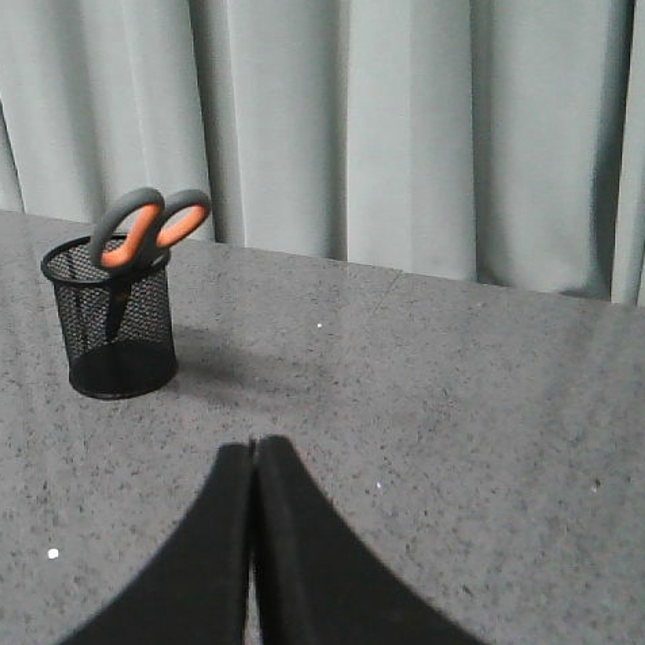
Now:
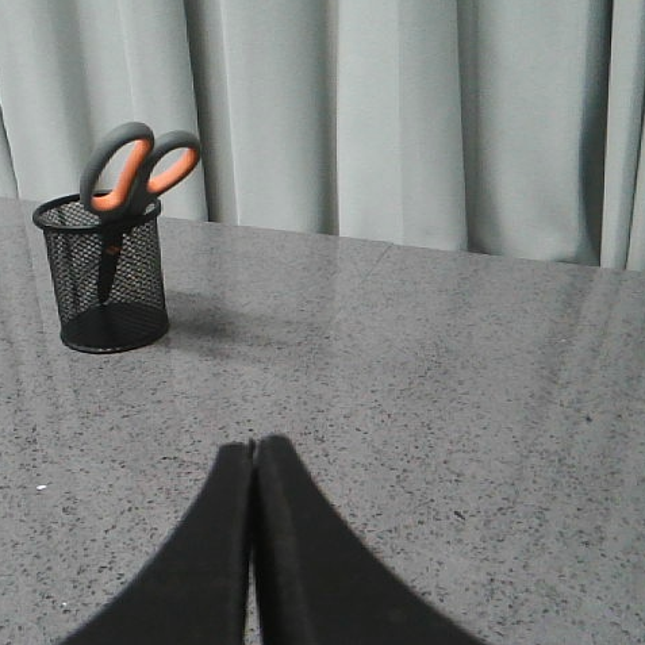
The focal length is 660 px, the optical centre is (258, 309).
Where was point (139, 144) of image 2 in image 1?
[150, 207]
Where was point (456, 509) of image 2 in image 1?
[465, 584]
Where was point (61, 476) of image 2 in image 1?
[72, 542]
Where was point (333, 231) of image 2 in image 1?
[341, 256]
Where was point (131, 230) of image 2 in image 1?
[140, 281]
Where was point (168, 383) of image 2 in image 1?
[177, 435]
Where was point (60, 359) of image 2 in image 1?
[69, 405]
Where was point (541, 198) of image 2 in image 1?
[552, 228]
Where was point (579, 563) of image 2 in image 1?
out of view
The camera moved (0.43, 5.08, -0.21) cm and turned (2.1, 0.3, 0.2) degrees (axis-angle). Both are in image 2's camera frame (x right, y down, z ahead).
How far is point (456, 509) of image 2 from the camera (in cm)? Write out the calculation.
In image 1: (465, 584)
Lens distortion: small
With the camera's turn undone = (465, 584) rotated by (-2.1, -0.3, -0.2) degrees = (466, 612)
Shift in y = 612 − 509 = 103 px
Pixels from centre = 612 − 309 = 303 px
Depth = (focal length × move down − pixels from centre × move ahead) ÷ shift = (660 × 5.08 − 303 × (-0.21)) ÷ 103 = (3352.8 − (-63.63)) ÷ 103 = 3416.43 ÷ 103 = 33.2 cm
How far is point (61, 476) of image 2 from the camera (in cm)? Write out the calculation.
In image 1: (72, 542)
Lens distortion: small
With the camera's turn undone = (72, 542) rotated by (-2.1, -0.3, -0.2) degrees = (67, 571)
Shift in y = 571 − 476 = 95 px
Pixels from centre = 571 − 309 = 262 px
Depth = (focal length × move down − pixels from centre × move ahead) ÷ shift = (660 × 5.08 − 262 × (-0.21)) ÷ 95 = (3352.8 − (-55.02)) ÷ 95 = 3407.82 ÷ 95 = 35.9 cm
